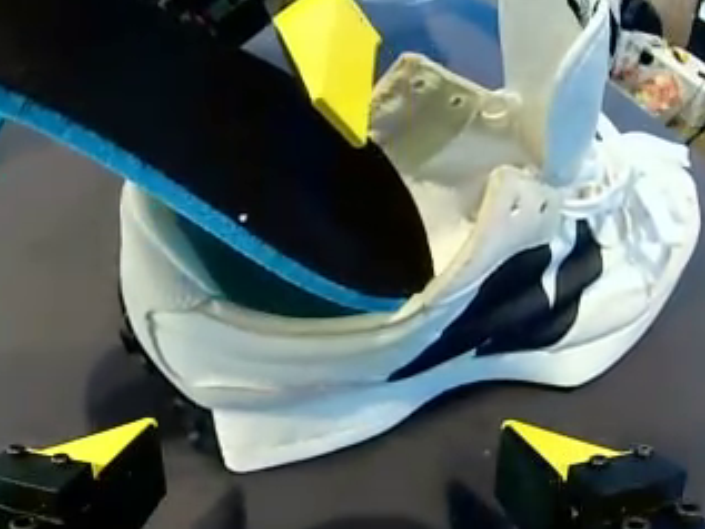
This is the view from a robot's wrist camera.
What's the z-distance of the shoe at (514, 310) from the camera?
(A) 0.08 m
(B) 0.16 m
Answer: B
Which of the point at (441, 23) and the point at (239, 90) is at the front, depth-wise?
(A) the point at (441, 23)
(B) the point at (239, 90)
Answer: B
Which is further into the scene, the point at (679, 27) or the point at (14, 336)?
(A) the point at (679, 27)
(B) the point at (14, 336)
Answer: A
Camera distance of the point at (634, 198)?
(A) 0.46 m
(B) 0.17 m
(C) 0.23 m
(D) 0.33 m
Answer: B
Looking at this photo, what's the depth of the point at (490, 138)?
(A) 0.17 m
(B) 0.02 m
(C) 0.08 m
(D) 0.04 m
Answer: A
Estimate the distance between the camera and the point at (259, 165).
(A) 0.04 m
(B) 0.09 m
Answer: B
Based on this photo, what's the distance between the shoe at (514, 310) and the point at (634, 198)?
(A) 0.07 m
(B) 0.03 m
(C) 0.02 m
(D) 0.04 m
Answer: A
